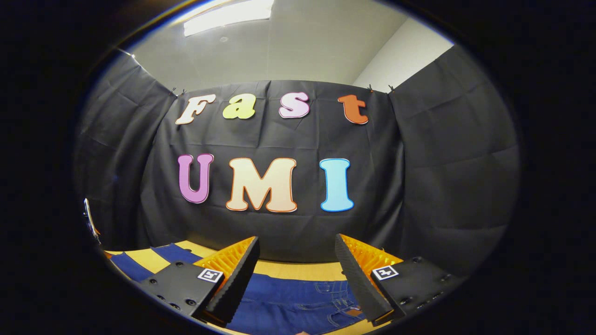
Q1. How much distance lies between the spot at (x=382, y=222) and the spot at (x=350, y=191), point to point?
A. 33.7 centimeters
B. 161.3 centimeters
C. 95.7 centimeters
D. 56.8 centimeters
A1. A

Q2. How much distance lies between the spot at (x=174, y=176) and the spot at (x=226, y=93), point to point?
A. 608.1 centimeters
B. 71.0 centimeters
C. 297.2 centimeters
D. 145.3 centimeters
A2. B

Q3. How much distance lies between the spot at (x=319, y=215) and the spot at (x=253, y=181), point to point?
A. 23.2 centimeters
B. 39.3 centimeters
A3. B

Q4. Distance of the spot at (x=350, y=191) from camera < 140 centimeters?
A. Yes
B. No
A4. A

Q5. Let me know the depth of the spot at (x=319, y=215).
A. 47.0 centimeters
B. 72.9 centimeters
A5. B

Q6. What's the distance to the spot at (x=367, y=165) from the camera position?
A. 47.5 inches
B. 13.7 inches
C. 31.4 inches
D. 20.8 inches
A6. C

